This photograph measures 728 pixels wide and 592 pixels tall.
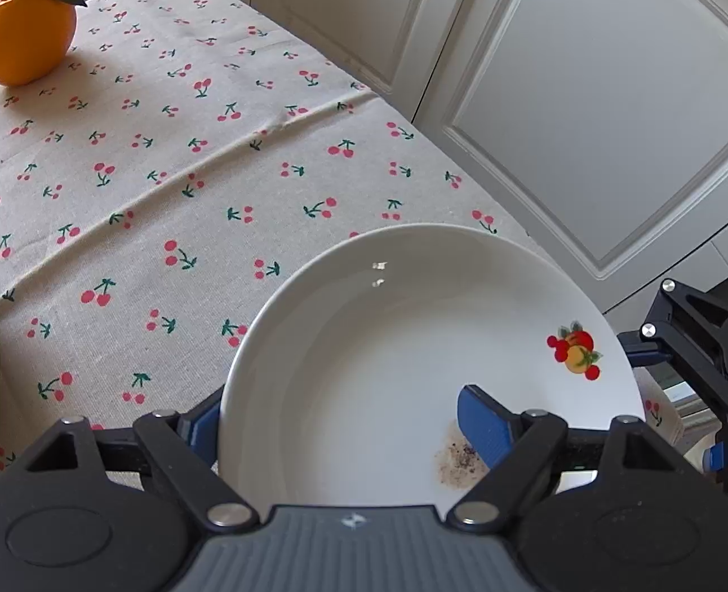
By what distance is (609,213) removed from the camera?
65.7 centimetres

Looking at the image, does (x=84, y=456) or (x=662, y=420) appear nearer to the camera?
(x=84, y=456)

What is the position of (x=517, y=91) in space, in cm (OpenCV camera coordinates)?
(27.4, -36.0, 64.6)

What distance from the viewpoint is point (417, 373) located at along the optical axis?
0.165 meters

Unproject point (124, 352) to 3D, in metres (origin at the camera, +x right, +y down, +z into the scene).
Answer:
(-0.100, 0.024, 0.155)

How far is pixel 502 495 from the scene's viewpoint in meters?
0.066

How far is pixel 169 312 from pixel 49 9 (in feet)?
0.772

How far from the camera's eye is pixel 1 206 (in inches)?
6.49

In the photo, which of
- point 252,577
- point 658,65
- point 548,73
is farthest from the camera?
point 548,73

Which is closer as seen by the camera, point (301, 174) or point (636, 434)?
point (636, 434)

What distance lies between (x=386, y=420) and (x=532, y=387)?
0.232 ft

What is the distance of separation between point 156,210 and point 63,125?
10.8 centimetres

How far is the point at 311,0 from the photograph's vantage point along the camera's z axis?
0.830m

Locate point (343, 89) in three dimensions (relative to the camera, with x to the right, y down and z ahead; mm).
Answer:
(-13, -140, 261)

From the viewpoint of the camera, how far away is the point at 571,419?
0.548 feet

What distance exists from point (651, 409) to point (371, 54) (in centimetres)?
87.2

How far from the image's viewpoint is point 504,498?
65mm

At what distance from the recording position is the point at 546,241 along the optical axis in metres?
0.792

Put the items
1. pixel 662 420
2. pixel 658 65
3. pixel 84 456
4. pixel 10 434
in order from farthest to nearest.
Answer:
pixel 658 65 → pixel 662 420 → pixel 10 434 → pixel 84 456

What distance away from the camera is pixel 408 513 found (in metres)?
0.062

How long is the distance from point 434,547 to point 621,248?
79.0cm

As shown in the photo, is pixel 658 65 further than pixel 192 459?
Yes

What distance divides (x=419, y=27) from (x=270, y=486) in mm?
818
